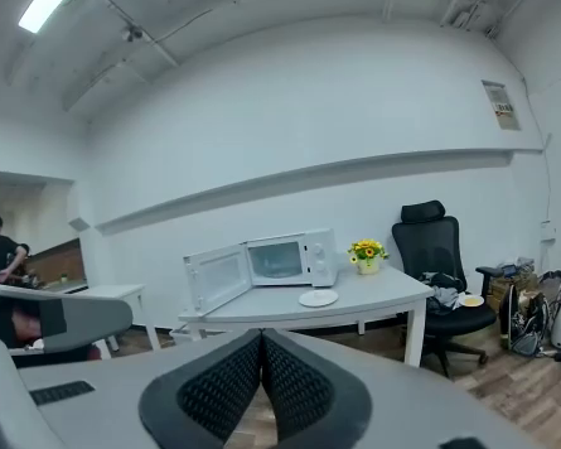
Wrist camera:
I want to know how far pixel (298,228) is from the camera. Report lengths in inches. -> Pixel (298,228) lies at roughly 64in from the camera.
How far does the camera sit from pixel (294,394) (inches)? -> Pixel (294,394) has a depth from the camera of 3in.
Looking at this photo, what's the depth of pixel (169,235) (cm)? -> Measured from the camera, pixel (169,235) is 181cm away.
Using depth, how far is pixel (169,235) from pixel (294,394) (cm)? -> Straight-line distance, pixel (169,235) to pixel (294,394): 210cm.
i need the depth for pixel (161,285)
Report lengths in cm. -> Along the camera's viewing axis, pixel (161,285) is 183cm out.
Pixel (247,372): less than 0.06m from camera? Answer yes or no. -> No.
